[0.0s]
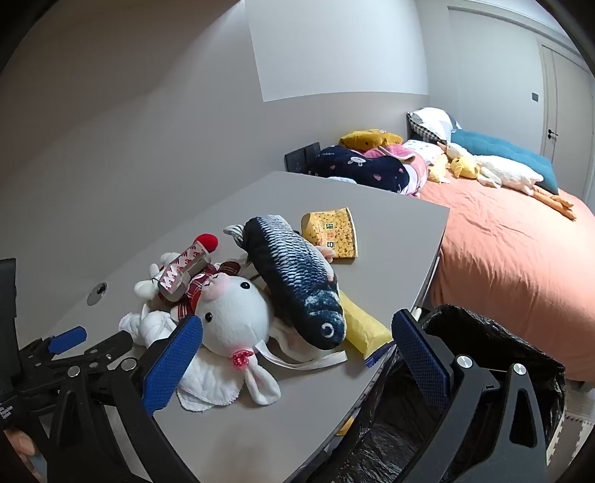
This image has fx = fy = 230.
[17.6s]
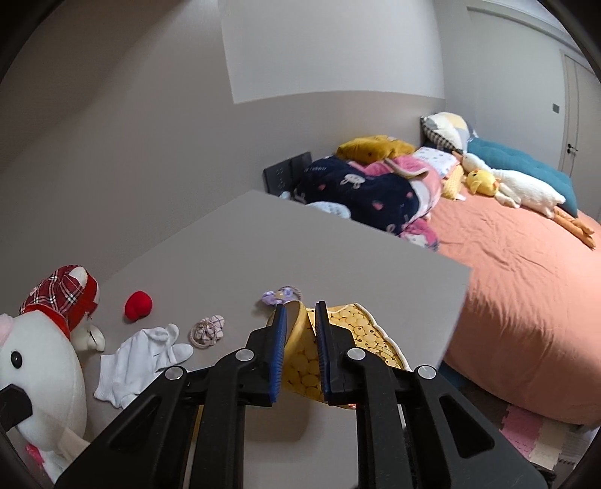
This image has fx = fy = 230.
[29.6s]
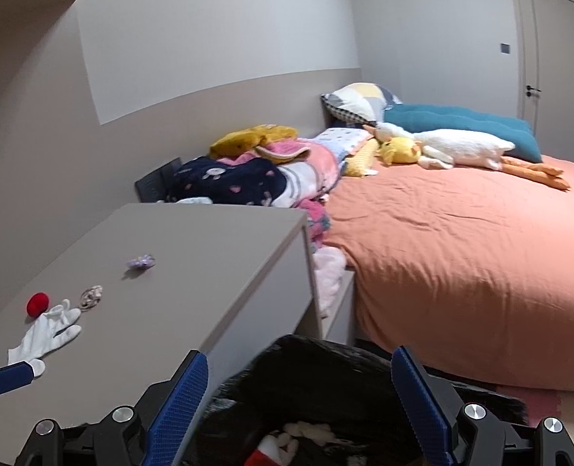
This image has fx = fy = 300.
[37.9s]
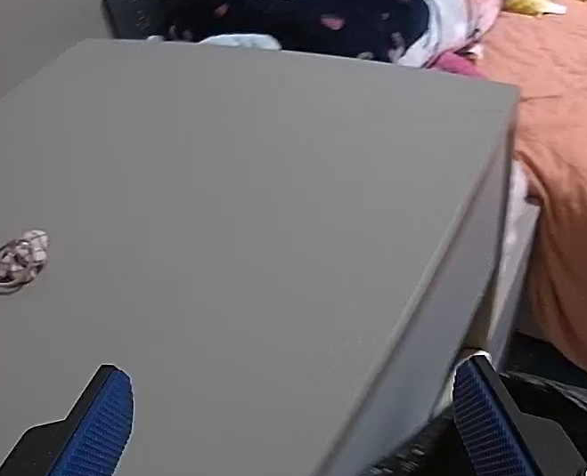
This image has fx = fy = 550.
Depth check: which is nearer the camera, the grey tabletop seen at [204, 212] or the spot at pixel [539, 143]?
the grey tabletop seen at [204, 212]
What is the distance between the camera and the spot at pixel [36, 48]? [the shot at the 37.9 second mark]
54.5 cm
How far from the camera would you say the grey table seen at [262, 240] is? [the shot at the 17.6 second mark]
37.2 cm
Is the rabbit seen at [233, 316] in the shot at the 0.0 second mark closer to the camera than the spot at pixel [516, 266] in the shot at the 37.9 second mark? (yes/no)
yes
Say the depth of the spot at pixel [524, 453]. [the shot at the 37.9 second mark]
8.3 cm
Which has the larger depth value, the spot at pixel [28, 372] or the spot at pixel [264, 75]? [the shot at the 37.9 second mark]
the spot at pixel [264, 75]
